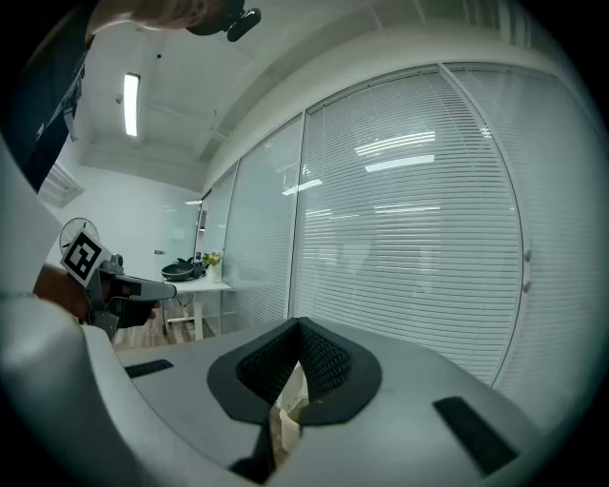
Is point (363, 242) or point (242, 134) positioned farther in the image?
point (242, 134)

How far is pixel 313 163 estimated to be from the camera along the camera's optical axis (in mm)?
733

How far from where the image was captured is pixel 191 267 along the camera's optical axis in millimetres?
1054

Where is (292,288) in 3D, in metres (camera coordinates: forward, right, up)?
(0.714, -0.062, -0.238)

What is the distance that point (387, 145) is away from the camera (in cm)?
48.6

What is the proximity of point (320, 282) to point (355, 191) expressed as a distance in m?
0.42

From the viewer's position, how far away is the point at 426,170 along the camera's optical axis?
15.55 inches

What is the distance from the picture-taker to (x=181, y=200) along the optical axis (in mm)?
2135

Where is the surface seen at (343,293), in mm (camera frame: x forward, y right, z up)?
(549, 157, -206)

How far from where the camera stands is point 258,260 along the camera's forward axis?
905mm

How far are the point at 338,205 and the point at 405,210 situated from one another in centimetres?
27.5

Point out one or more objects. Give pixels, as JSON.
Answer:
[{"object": "bin", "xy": [288, 399]}]

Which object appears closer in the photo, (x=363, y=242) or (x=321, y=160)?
(x=363, y=242)

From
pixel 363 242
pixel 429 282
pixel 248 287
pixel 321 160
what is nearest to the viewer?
pixel 429 282

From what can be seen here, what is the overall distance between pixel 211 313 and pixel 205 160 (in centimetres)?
299.3

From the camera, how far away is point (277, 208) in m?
0.86

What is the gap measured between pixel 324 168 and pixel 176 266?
54.61 inches

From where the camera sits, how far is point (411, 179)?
1.416 feet
